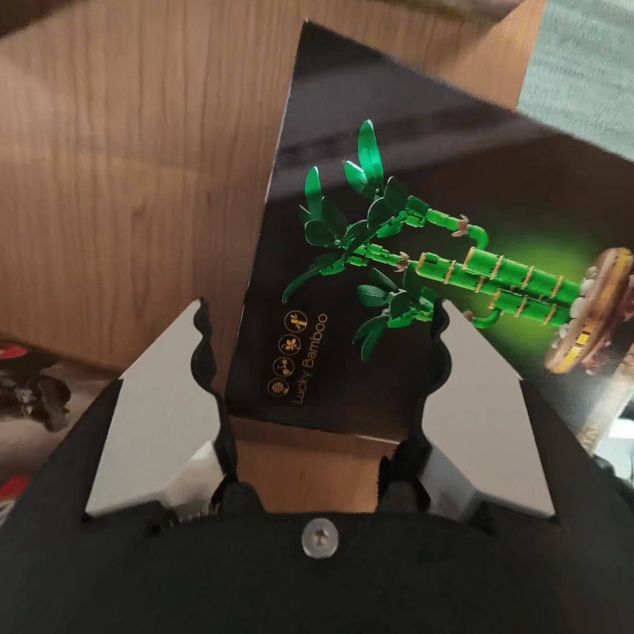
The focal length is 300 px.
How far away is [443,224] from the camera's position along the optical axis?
0.16 m

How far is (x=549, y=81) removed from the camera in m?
0.83

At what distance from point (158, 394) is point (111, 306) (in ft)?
0.55

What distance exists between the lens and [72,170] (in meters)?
0.19

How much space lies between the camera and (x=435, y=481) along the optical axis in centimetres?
6.6

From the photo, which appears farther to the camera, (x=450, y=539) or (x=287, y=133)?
(x=287, y=133)

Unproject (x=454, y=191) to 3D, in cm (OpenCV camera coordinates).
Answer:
(6.9, -6.3, 15.4)

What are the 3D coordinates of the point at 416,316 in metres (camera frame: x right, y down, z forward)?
(0.056, 0.001, 0.170)

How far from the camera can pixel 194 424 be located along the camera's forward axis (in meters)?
0.07

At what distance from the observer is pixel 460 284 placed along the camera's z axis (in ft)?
0.55

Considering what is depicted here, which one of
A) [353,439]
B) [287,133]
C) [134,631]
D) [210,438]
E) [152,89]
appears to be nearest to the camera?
[134,631]

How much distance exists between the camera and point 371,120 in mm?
144

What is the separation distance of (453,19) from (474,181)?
123 mm

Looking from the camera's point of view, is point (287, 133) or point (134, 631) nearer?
point (134, 631)

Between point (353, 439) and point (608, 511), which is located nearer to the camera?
point (608, 511)

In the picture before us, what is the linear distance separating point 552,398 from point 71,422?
0.910ft

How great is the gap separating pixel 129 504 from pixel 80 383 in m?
0.17

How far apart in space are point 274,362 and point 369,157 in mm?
115

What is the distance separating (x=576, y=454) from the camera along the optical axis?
0.06 meters

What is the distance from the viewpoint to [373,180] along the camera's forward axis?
15.0 cm

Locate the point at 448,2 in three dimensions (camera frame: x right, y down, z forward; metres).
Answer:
(0.076, -0.181, 0.180)

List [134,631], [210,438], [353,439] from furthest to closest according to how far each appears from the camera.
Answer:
[353,439]
[210,438]
[134,631]

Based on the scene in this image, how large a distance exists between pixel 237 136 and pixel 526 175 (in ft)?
0.55
